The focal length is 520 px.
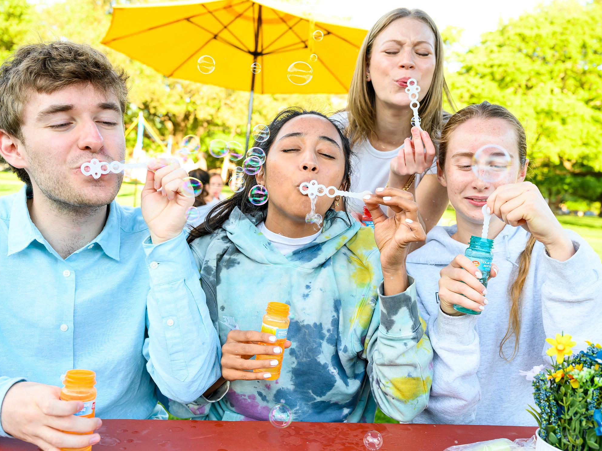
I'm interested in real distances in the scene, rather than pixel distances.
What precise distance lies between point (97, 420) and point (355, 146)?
216 cm

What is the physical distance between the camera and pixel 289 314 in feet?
6.08

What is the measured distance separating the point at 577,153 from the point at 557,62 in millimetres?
4129

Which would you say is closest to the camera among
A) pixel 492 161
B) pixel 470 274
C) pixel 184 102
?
pixel 470 274

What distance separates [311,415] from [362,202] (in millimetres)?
1270

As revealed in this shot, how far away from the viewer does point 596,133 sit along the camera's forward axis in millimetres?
20005

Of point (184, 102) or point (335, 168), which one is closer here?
point (335, 168)

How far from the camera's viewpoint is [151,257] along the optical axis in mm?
1606

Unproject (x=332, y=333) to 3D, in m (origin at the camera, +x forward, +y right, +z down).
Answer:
(1.84, 0.11, 0.39)

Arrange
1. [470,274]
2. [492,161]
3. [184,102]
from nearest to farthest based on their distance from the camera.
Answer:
[470,274] → [492,161] → [184,102]

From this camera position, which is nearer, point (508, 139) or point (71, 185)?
point (71, 185)

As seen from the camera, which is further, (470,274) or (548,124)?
(548,124)

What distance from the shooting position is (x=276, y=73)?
5989 mm

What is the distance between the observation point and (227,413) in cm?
181

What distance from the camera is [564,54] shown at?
2121cm

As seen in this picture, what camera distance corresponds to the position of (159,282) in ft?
5.19

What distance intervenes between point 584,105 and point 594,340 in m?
21.2

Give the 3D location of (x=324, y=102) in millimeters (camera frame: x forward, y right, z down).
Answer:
(2682, 124, -641)

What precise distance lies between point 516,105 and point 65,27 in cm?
1708

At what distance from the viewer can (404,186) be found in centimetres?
243

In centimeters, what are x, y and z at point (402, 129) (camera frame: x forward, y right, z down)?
(302, 59, -56)

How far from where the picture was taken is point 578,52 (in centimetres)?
2094

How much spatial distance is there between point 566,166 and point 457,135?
23.6 meters
